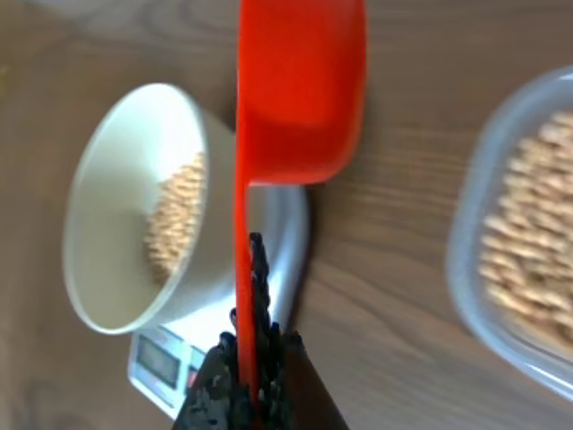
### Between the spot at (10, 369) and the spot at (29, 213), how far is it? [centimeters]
21.5 cm.

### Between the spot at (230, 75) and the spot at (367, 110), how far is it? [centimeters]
16.5 cm.

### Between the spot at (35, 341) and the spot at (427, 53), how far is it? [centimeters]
56.1 cm.

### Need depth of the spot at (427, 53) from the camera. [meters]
0.339 m.

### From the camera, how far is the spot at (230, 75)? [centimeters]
47.8 cm.

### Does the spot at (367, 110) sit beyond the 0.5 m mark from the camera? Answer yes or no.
No.

